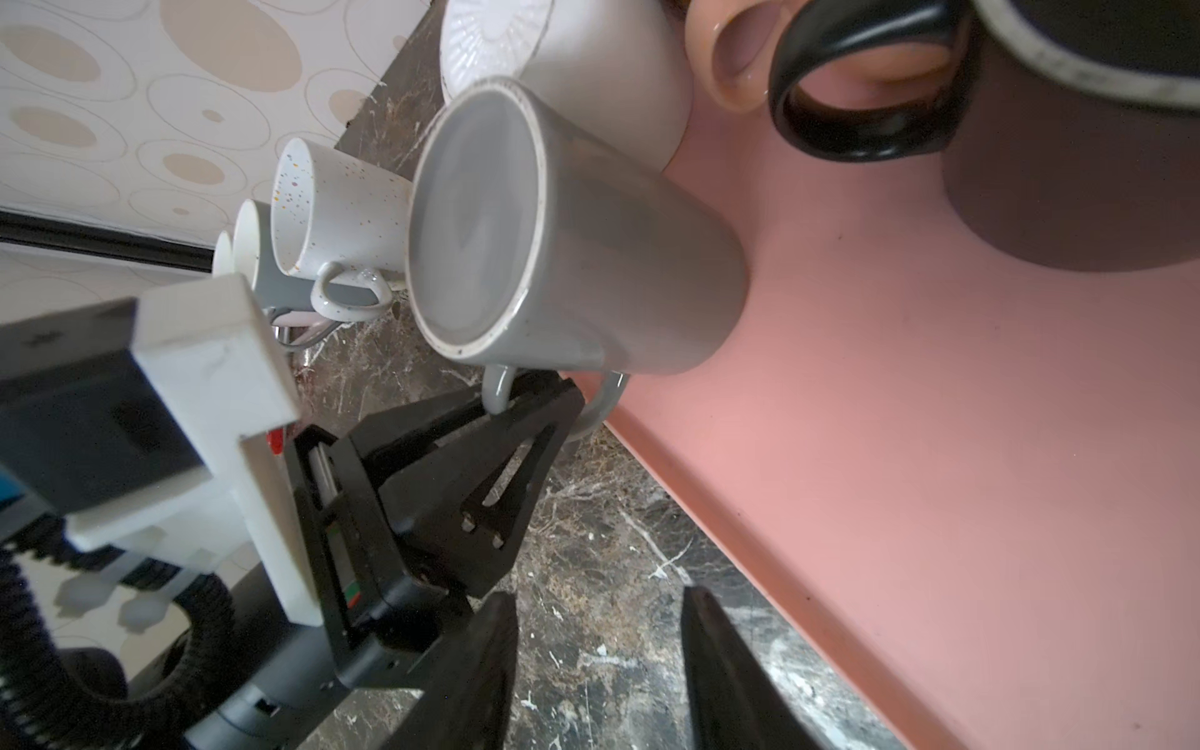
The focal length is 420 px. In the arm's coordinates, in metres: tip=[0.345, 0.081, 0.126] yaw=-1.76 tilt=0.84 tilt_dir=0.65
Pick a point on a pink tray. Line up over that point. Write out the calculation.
Pink tray: pixel (927, 446)
Spot straight below the gripper: (761, 506)
Error right in the picture ≈ 0.058 m
Error up in the picture ≈ 0.028 m
Picture right, in the arm's axes = (cos(yaw), sin(yaw)) = (cos(-1.76), sin(-1.76)) = (-0.188, -0.982)
Picture up, in the arm's axes = (-sin(yaw), cos(yaw)) = (0.982, -0.188)
Move = error right * picture right + error up * picture up = 0.058 * (-0.188, -0.982) + 0.028 * (0.982, -0.188) = (0.017, -0.062) m
New position = tip + move = (0.345, 0.081) + (0.017, -0.062) = (0.362, 0.019) m
Length of the move = sqrt(0.017^2 + (-0.062)^2) = 0.064 m
Lined up to begin with (within 0.02 m)? 0.064 >= 0.02, so no
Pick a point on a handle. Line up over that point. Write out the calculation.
Handle: pixel (835, 29)
Spot straight below the gripper: (761, 506)
Error right in the picture ≈ 0.047 m
Error up in the picture ≈ 0.122 m
Picture right, in the arm's axes = (cos(yaw), sin(yaw)) = (cos(-1.76), sin(-1.76)) = (-0.188, -0.982)
Picture up, in the arm's axes = (-sin(yaw), cos(yaw)) = (0.982, -0.188)
Move = error right * picture right + error up * picture up = 0.047 * (-0.188, -0.982) + 0.122 * (0.982, -0.188) = (0.111, -0.069) m
New position = tip + move = (0.345, 0.081) + (0.111, -0.069) = (0.456, 0.012) m
Length of the move = sqrt(0.111^2 + (-0.069)^2) = 0.131 m
Lined up to begin with (within 0.02 m)? 0.131 >= 0.02, so no
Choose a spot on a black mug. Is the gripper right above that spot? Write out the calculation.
Black mug: pixel (1060, 120)
Spot straight below the gripper: (761, 506)
Error right in the picture ≈ 0.079 m
Error up in the picture ≈ 0.086 m
Picture right, in the arm's axes = (cos(yaw), sin(yaw)) = (cos(-1.76), sin(-1.76)) = (-0.188, -0.982)
Picture up, in the arm's axes = (-sin(yaw), cos(yaw)) = (0.982, -0.188)
Move = error right * picture right + error up * picture up = 0.079 * (-0.188, -0.982) + 0.086 * (0.982, -0.188) = (0.070, -0.094) m
New position = tip + move = (0.345, 0.081) + (0.070, -0.094) = (0.415, -0.013) m
Length of the move = sqrt(0.070^2 + (-0.094)^2) = 0.117 m
Lined up (within 0.02 m)? 0.117 >= 0.02, so no
